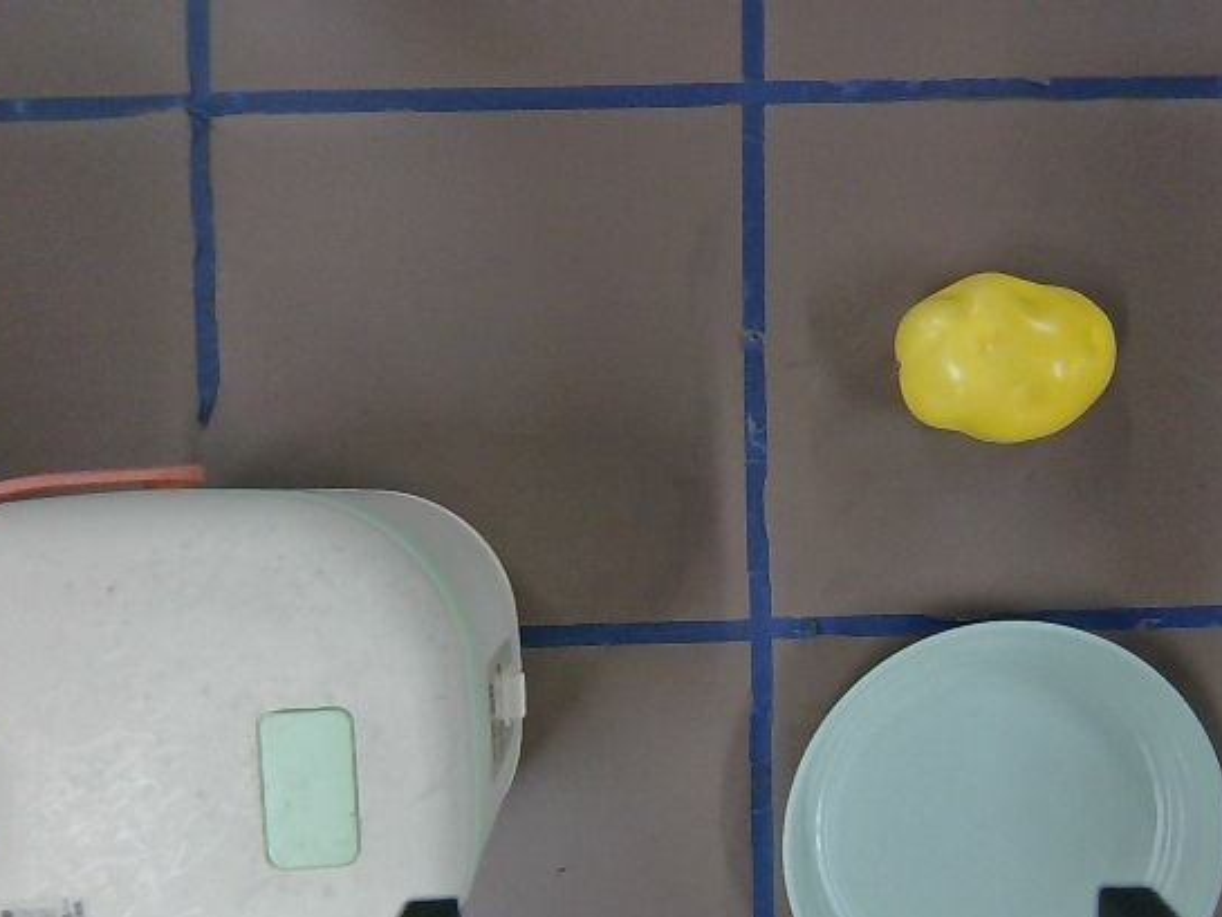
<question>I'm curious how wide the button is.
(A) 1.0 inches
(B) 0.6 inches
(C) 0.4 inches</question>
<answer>A</answer>
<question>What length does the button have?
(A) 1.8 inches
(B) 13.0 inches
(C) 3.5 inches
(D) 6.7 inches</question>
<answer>A</answer>
